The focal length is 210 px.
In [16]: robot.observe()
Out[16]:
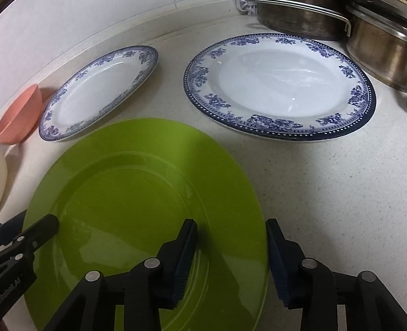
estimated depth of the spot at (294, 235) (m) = 0.113
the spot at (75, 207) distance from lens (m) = 0.152
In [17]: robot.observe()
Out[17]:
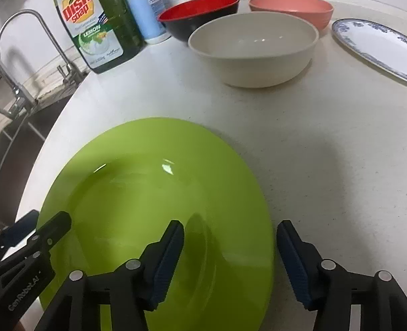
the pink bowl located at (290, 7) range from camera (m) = 0.244
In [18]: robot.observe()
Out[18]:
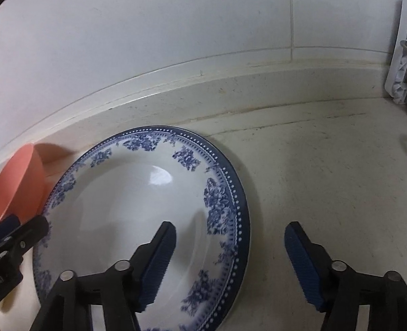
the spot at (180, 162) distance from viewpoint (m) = 0.170
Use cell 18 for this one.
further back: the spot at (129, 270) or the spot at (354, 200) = spot at (354, 200)
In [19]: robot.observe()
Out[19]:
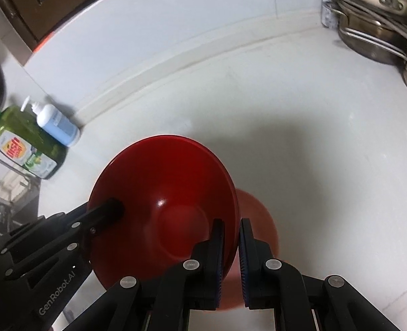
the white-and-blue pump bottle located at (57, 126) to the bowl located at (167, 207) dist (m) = 0.409
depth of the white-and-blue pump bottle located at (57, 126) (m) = 0.390
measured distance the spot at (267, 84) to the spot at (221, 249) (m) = 0.331
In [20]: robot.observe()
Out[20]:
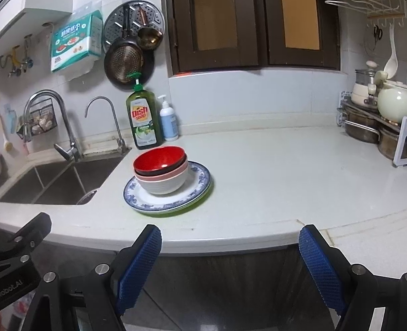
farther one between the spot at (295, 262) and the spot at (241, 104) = spot at (241, 104)
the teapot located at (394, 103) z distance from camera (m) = 0.384
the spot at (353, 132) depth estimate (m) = 0.628
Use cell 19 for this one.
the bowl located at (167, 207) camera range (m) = 0.168
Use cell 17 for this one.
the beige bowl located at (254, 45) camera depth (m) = 0.210
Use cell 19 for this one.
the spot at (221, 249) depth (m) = 0.088
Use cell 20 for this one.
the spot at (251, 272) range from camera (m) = 0.412
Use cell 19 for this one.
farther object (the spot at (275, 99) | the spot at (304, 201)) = spot at (275, 99)
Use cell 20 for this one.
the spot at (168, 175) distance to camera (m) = 0.419
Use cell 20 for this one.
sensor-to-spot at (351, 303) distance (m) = 0.044
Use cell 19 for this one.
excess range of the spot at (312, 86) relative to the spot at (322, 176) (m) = 0.071
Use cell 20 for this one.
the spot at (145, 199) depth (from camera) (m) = 0.454
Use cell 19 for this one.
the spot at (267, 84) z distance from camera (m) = 0.341
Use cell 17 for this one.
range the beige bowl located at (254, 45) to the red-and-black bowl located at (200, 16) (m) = 0.075
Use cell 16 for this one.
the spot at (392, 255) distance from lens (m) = 0.084
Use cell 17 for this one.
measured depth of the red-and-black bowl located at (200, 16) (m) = 0.198
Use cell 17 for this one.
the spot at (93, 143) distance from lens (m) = 0.181
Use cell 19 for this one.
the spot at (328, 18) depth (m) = 0.351
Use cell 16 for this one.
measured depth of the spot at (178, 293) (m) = 0.070
